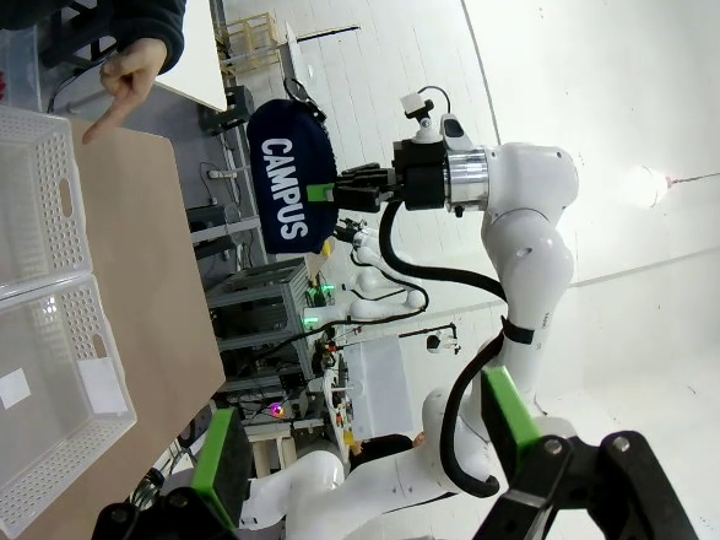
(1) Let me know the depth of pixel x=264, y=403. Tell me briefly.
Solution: 2.66 m.
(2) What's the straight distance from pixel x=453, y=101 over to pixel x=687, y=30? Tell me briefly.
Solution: Approximately 2.66 m.
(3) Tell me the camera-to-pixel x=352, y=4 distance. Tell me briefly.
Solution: Roughly 3.51 m from the viewpoint.
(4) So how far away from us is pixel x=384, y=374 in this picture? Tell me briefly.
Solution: Roughly 2.45 m from the viewpoint.
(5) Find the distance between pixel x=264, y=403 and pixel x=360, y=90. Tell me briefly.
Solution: The distance is about 2.66 m.
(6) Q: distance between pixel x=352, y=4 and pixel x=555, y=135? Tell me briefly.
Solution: Roughly 2.14 m in a straight line.
